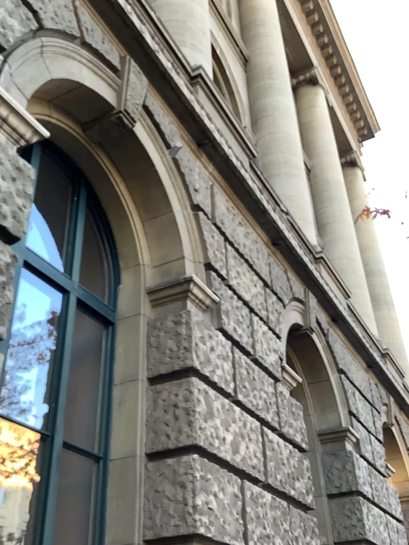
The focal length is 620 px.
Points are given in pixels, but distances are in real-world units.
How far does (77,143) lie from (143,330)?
144 cm

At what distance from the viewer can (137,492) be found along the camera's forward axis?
3.85m

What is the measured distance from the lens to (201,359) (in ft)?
14.6

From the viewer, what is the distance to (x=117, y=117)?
4460mm

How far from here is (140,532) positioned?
3.71 meters

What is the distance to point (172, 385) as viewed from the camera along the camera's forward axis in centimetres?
412

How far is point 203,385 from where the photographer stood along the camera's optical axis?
4377 mm

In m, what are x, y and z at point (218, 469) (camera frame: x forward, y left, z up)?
(4.16, -0.09, -1.30)

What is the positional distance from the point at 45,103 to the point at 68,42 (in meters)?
0.42

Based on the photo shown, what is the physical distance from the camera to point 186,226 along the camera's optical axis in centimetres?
490

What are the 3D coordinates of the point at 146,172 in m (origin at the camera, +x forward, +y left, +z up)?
(4.73, 0.45, 0.77)

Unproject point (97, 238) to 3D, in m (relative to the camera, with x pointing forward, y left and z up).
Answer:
(4.64, 0.81, 0.26)

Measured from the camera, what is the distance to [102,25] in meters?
4.33

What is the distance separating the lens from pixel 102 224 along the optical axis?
4771 millimetres
